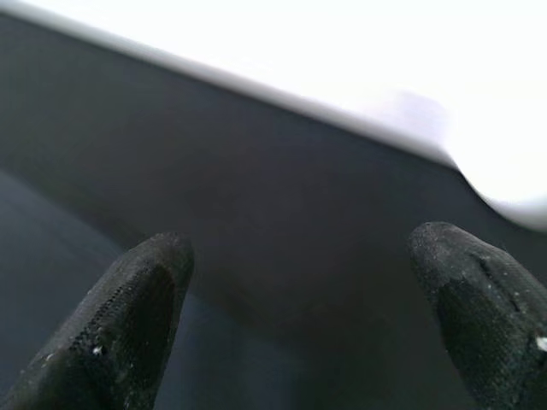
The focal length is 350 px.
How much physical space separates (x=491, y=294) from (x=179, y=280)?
0.223ft

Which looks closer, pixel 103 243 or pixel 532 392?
pixel 532 392

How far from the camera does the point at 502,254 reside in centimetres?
7.4

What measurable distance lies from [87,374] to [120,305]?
0.040 feet

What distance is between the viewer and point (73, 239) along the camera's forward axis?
12.5cm

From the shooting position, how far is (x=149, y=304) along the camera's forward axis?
7.2 cm

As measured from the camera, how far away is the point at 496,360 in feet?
0.21

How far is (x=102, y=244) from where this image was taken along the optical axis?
0.12m

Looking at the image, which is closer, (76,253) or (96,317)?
(96,317)

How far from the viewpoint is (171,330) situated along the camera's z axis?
0.08 m

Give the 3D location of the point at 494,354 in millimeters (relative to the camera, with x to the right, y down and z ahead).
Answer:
(42, 29, 65)

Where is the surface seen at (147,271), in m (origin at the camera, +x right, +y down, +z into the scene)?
(-0.027, 0.015, 0.074)

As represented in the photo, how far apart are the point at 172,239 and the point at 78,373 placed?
0.04 m

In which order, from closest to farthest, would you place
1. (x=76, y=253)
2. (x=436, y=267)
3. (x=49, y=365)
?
(x=49, y=365), (x=436, y=267), (x=76, y=253)

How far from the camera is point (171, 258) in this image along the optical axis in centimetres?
8.4

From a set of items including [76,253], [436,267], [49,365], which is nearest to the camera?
[49,365]

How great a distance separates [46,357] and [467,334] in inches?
3.13

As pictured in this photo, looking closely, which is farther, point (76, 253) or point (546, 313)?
point (76, 253)

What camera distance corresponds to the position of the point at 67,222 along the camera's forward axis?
129mm

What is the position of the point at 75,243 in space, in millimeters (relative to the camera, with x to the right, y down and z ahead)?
(-72, 15, 125)

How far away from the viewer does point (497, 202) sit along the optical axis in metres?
0.14

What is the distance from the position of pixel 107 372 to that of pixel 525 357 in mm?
72
